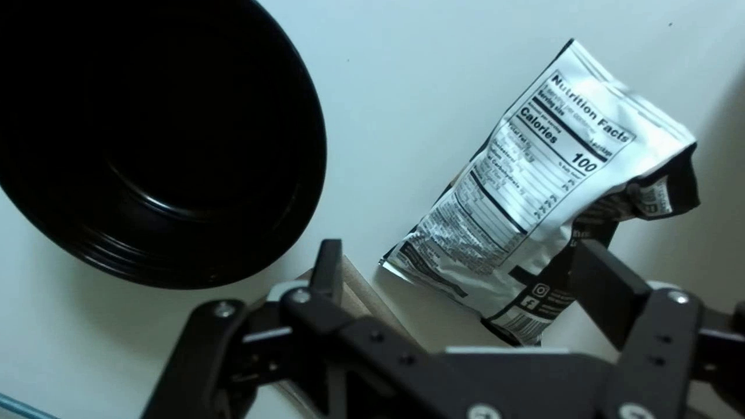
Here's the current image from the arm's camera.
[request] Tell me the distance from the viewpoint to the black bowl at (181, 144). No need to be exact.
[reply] 27 cm.
